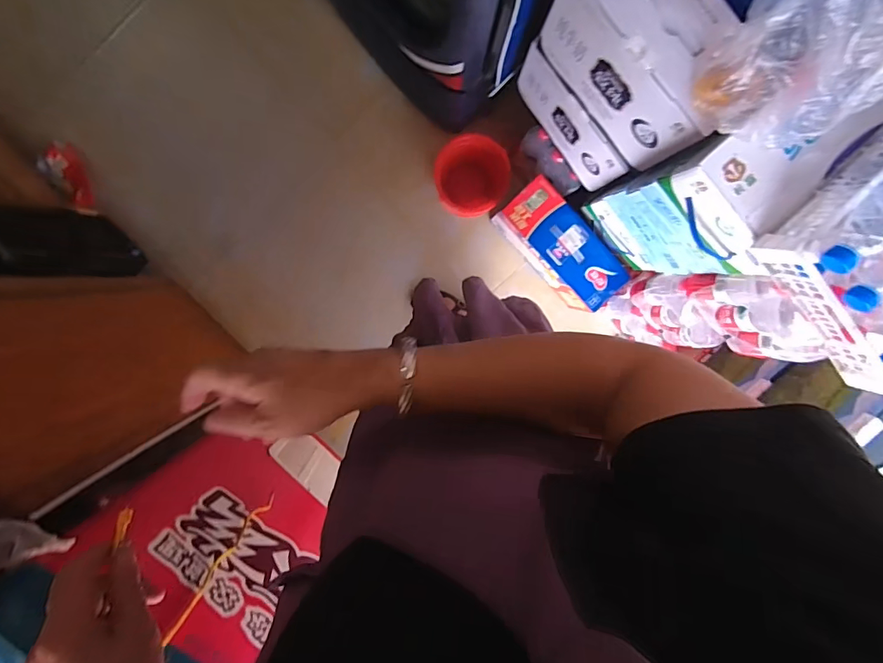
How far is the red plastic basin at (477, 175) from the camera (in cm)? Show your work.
Edges: (472, 133), (472, 217)
Actual size ≈ 21.0 cm
Size in pixels = 217 - 133 = 84 px
Focal length ≈ 450 px
Distance = focal length · actual size / size in pixels = 450 · 21.0 / 84 = 112.5 cm
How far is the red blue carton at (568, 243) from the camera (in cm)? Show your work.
Edges: (515, 196), (607, 300)
Actual size ≈ 35.1 cm
Size in pixels = √((607 - 515)² + (300 - 196)²) = 139 px
Distance = focal length · actual size / size in pixels = 450 · 35.1 / 139 = 113.6 cm
